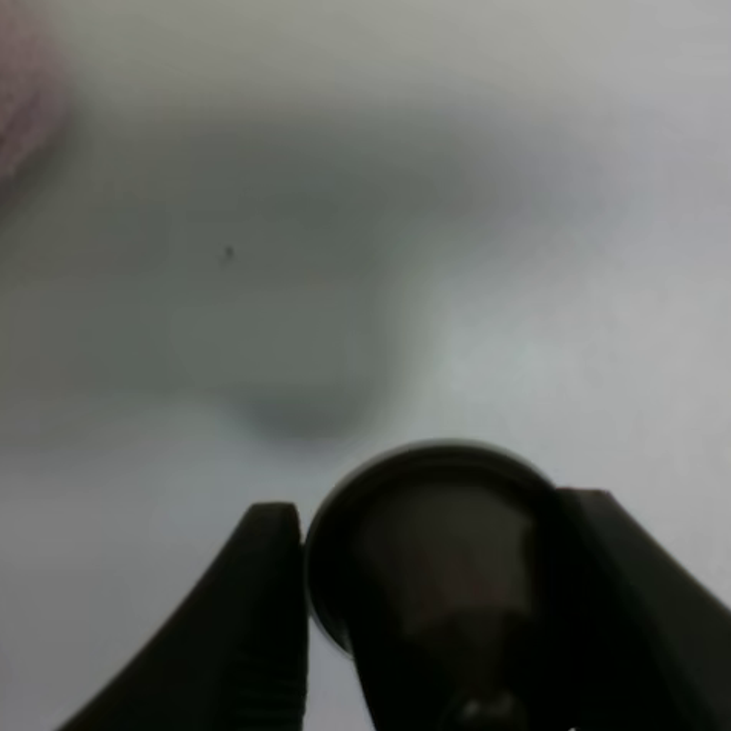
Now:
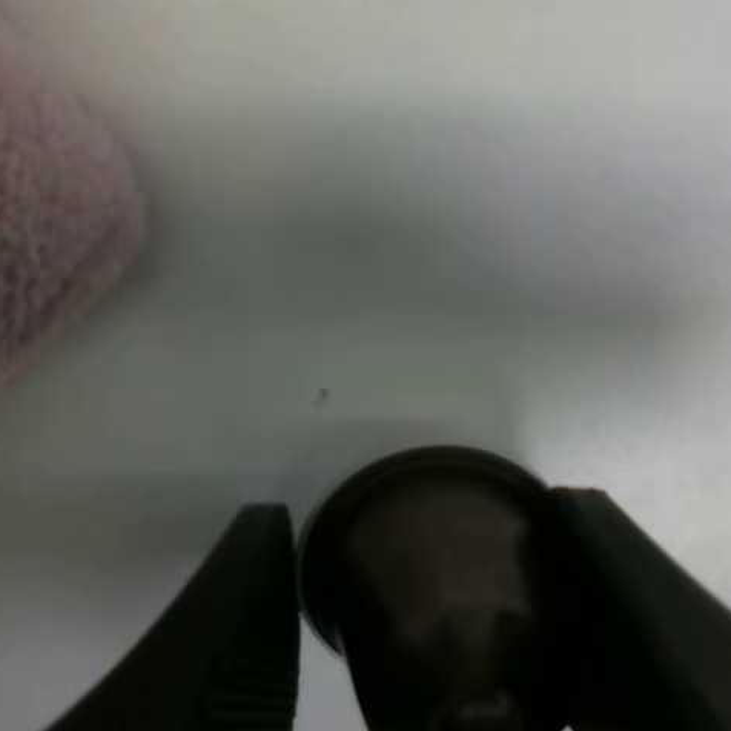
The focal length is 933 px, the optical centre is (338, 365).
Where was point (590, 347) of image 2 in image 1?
[451, 214]
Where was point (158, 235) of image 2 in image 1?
[81, 117]
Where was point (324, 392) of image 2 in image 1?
[229, 254]
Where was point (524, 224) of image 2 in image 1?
[393, 108]
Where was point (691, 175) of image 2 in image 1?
[530, 66]
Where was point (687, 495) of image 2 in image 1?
[535, 340]
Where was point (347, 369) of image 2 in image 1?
[248, 234]
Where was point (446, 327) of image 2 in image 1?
[330, 198]
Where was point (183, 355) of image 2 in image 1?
[106, 222]
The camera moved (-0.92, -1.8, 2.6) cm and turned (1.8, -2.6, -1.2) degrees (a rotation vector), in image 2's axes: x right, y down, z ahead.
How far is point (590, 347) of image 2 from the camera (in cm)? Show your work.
Match in image 1: (451, 214)
Lens distortion: small
With the camera's turn undone = (451, 214) rotated by (-1.8, 2.6, 1.2) degrees = (496, 246)
Shift in y = 246 − 347 = -101 px
Pixels from centre = 246 − 365 = -119 px
Depth = (focal length × move down − pixels from centre × move ahead) ÷ shift = (933 × (-1.8) − (-119) × 2.6) ÷ (-101) = (-1679.4 − (-309.4)) ÷ (-101) = -1370 ÷ (-101) = 13.6 cm
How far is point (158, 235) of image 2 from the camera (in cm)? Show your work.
Match in image 1: (81, 117)
Lens distortion: small
With the camera's turn undone = (81, 117) rotated by (-1.8, 2.6, 1.2) degrees = (133, 146)
Shift in y = 146 − 235 = -89 px
Pixels from centre = 146 − 365 = -219 px
Depth = (focal length × move down − pixels from centre × move ahead) ÷ shift = (933 × (-1.8) − (-219) × 2.6) ÷ (-89) = (-1679.4 − (-569.4)) ÷ (-89) = -1110 ÷ (-89) = 12.5 cm
